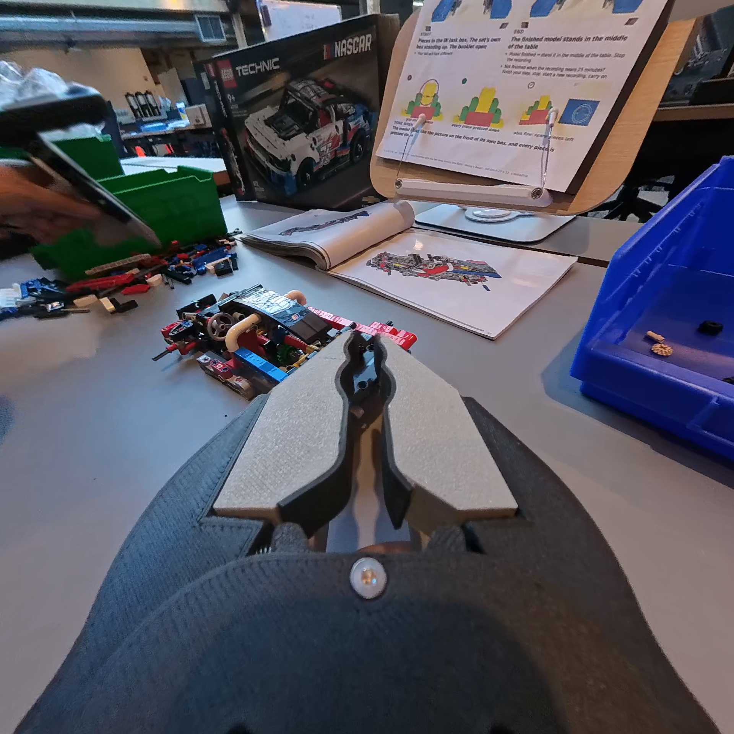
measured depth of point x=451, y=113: 41.1 centimeters.
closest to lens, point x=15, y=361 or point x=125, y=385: Point x=125, y=385.
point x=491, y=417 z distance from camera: 8.9 centimeters.
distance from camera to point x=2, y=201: 32.5 centimeters.
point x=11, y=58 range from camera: 476.1 centimeters.
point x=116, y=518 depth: 18.9 centimeters.
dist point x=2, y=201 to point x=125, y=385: 25.4 centimeters.
